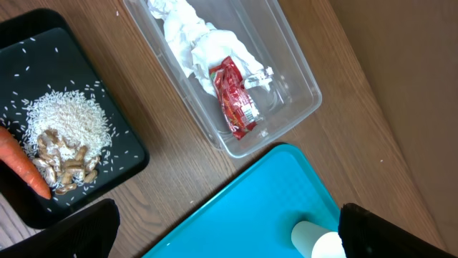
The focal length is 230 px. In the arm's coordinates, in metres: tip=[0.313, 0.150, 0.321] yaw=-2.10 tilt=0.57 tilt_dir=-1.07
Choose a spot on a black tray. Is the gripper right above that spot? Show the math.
Black tray: at (59, 67)
Where the gripper would land: (170, 153)
Offset right in the picture ≈ -0.170 m
Offset up in the picture ≈ 0.134 m
Picture right, in the arm's axes = (cos(yaw), sin(yaw)) = (cos(-2.10), sin(-2.10)) = (-0.505, -0.863)
Picture up, in the arm's axes = (-sin(yaw), cos(yaw)) = (0.863, -0.505)
Move = offset right * picture right + offset up * picture up = -0.170 * (-0.505, -0.863) + 0.134 * (0.863, -0.505) = (0.201, 0.079) m
New position = tip + move = (0.313, 0.150) + (0.201, 0.079) = (0.514, 0.229) m
Distance to move = sqrt(0.201^2 + 0.079^2) = 0.216 m
Lined up (within 0.02 m)? 0.216 >= 0.02, so no
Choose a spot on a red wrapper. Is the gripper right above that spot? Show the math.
Red wrapper: at (240, 111)
Where the gripper would land: (170, 153)
Offset right in the picture ≈ 0.118 m
Offset up in the picture ≈ 0.074 m
Picture right, in the arm's axes = (cos(yaw), sin(yaw)) = (cos(-2.10), sin(-2.10)) = (-0.505, -0.863)
Picture up, in the arm's axes = (-sin(yaw), cos(yaw)) = (0.863, -0.505)
Move = offset right * picture right + offset up * picture up = 0.118 * (-0.505, -0.863) + 0.074 * (0.863, -0.505) = (0.004, -0.139) m
New position = tip + move = (0.313, 0.150) + (0.004, -0.139) = (0.317, 0.011) m
Distance to move = sqrt(0.004^2 + (-0.139)^2) = 0.139 m
Lined up (within 0.02 m)? 0.139 >= 0.02, so no
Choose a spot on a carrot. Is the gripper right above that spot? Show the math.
Carrot: at (13, 156)
Where the gripper would land: (170, 153)
Offset right in the picture ≈ -0.217 m
Offset up in the picture ≈ -0.002 m
Picture right, in the arm's axes = (cos(yaw), sin(yaw)) = (cos(-2.10), sin(-2.10)) = (-0.505, -0.863)
Picture up, in the arm's axes = (-sin(yaw), cos(yaw)) = (0.863, -0.505)
Move = offset right * picture right + offset up * picture up = -0.217 * (-0.505, -0.863) + (-0.002) * (0.863, -0.505) = (0.108, 0.188) m
New position = tip + move = (0.313, 0.150) + (0.108, 0.188) = (0.421, 0.338) m
Distance to move = sqrt(0.108^2 + 0.188^2) = 0.217 m
Lined up (within 0.02 m)? 0.217 >= 0.02, so no
